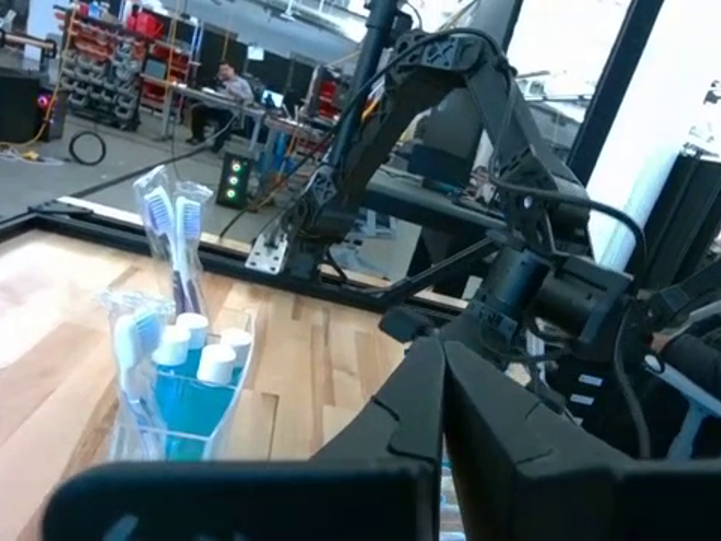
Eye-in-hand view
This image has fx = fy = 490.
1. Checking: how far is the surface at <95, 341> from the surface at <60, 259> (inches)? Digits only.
8.3
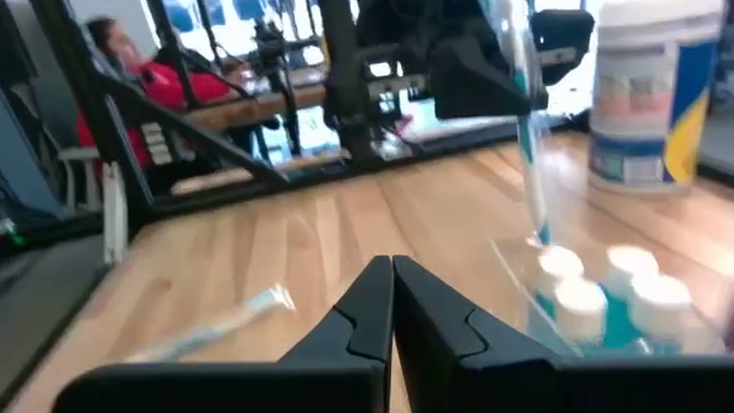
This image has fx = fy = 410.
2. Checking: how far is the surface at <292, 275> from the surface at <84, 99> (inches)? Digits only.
15.6
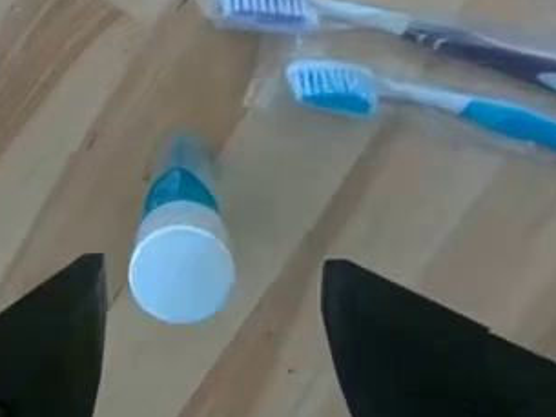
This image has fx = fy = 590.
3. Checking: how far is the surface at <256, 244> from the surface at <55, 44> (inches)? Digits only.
4.3
